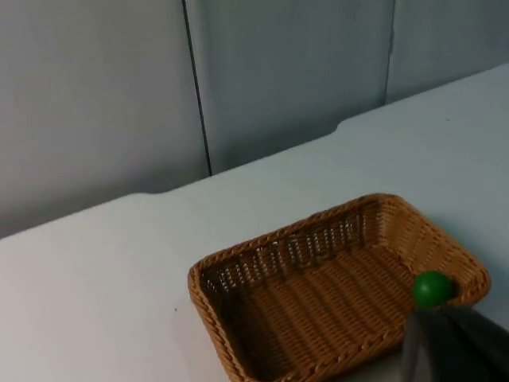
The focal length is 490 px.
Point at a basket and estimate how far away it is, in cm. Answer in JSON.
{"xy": [277, 239], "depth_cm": 59.6}
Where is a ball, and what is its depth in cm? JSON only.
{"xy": [432, 288], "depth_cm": 52.7}
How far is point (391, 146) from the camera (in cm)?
85.7
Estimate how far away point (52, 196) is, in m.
0.784
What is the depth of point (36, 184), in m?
0.762
